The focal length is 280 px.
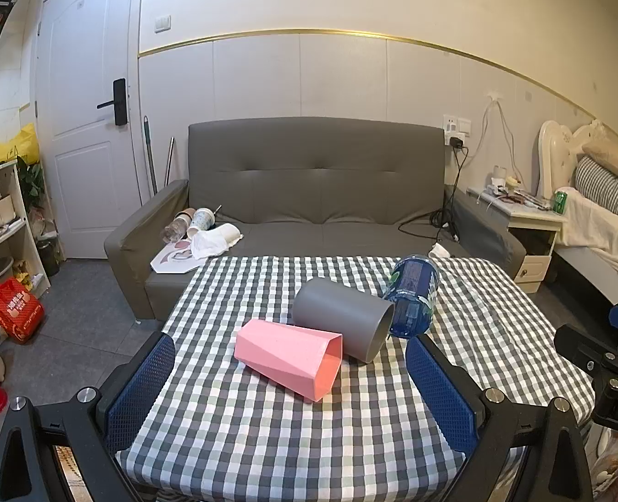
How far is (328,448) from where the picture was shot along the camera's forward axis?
0.202 meters

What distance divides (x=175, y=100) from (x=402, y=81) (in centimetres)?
107.8

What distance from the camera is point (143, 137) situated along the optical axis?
3.843 ft

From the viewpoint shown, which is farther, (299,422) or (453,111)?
(453,111)

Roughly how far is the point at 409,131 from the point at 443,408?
4.151ft

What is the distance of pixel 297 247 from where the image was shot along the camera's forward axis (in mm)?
1004

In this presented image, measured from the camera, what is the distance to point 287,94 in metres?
1.130

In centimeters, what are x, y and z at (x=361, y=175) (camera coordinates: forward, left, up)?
(117.4, -22.7, 32.4)

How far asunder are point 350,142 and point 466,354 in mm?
1031

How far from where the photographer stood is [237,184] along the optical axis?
1.174 m

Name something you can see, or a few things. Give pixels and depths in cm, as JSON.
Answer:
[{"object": "blue labelled bottle", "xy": [413, 303], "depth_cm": 30.2}, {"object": "grey round cup", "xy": [341, 319], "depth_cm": 28.3}, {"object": "pink faceted cup", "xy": [288, 351], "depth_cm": 24.1}]

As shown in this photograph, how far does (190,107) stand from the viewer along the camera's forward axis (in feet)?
3.697

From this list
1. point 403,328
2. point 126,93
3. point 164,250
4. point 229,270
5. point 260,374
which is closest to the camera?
point 260,374

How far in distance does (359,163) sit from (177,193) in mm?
794

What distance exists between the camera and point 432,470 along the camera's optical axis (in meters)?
0.172

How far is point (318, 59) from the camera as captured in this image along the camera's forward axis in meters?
1.058

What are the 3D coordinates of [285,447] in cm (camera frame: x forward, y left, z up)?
(20.2, 1.8, -17.0)

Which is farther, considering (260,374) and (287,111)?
(287,111)
